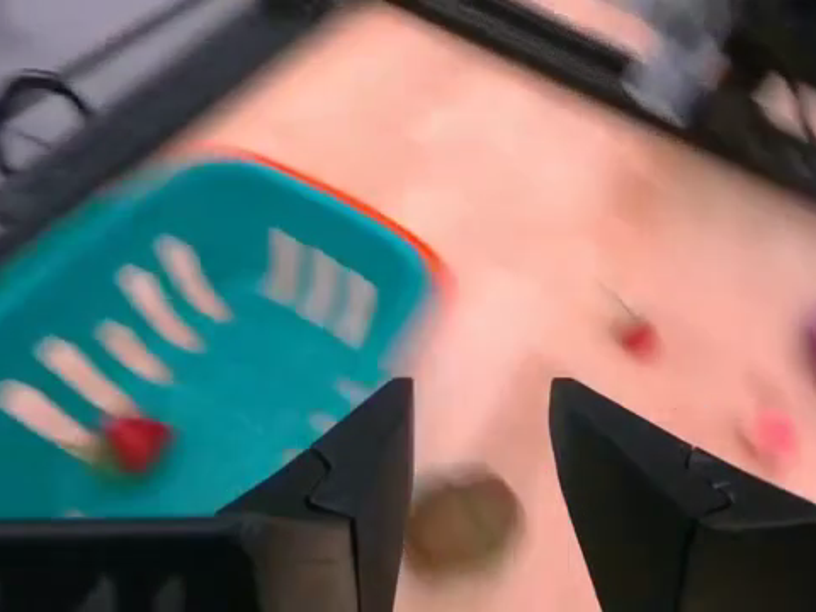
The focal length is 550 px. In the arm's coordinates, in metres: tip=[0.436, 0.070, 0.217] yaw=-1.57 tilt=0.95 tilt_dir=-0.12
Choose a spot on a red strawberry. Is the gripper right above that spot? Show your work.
Red strawberry: at (135, 434)
Where the gripper would land: (383, 575)
Gap right in the picture ~ -0.140 m
Gap up in the picture ~ 0.065 m
Picture right, in the arm's axes = (cos(yaw), sin(yaw)) = (cos(-1.57), sin(-1.57)) = (0.001, -1.000)
Picture up, in the arm's axes = (-sin(yaw), cos(yaw)) = (1.000, 0.001)
Move = gap right * picture right + gap up * picture up = -0.140 * (0.001, -1.000) + 0.065 * (1.000, 0.001) = (0.065, 0.140) m
Target = tip + move = (0.436, 0.070) + (0.065, 0.140) = (0.501, 0.210) m
Length of the move = sqrt(0.065**2 + 0.140**2) = 0.154 m
Lined up (within 0.02 m)? 0.154 >= 0.02, so no
